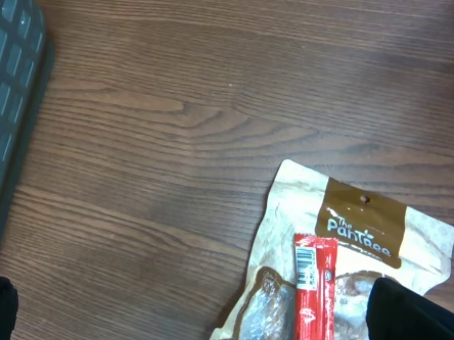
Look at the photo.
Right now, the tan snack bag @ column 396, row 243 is 9.7 inches from the gripper tips.
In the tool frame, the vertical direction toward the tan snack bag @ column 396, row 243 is down.
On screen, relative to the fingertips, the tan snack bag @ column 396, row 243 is higher.
